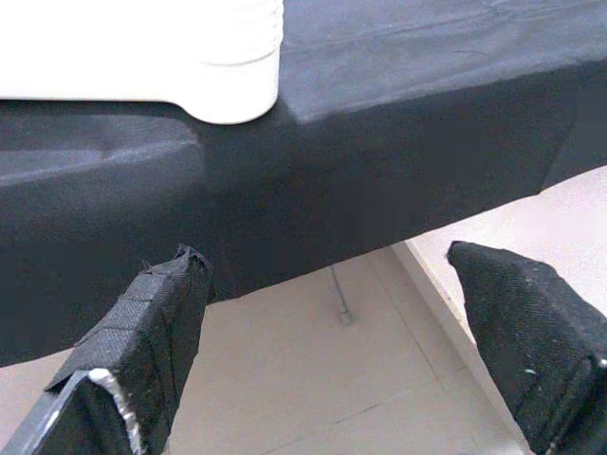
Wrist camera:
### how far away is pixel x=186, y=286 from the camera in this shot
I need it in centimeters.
About 8 cm

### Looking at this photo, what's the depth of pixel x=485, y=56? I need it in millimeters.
About 253 mm

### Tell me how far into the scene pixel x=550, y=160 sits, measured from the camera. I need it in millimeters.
About 286 mm

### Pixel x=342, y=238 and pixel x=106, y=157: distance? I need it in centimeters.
About 14 cm

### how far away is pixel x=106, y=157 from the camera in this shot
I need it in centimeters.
About 18 cm

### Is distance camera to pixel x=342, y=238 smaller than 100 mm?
No

